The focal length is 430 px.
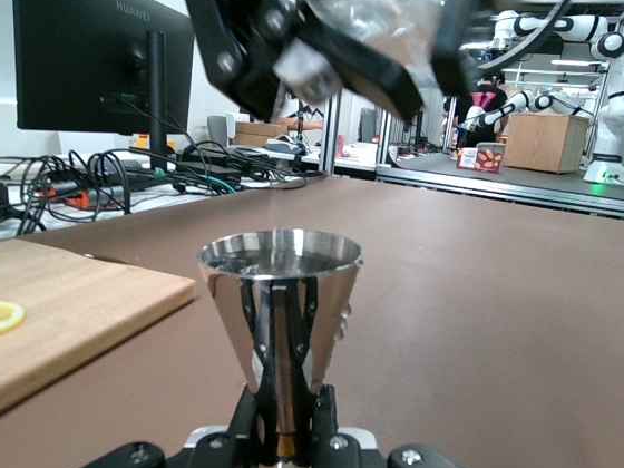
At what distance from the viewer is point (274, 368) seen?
111 mm

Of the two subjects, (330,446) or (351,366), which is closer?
(330,446)

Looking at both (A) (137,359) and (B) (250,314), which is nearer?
(B) (250,314)

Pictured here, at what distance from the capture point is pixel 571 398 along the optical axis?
306mm

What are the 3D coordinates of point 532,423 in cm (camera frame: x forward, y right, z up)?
(27.4, 14.3, -12.4)

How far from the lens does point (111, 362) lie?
300 millimetres

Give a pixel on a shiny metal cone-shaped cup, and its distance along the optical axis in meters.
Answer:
[279,309], 0.103 meters

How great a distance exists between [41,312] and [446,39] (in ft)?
1.083

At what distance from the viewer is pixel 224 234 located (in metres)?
0.648

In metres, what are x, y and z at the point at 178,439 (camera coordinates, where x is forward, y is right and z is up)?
(0.234, -0.074, -0.114)

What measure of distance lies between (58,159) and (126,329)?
62.8cm

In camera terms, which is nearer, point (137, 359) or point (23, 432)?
point (23, 432)

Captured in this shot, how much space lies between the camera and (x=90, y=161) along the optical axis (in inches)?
31.15

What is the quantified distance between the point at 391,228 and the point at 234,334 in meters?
0.695

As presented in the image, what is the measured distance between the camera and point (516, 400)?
0.297 m

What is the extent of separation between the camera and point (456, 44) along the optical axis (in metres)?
0.192

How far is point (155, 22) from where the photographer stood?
107.7 cm

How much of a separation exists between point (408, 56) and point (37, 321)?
1.002 feet
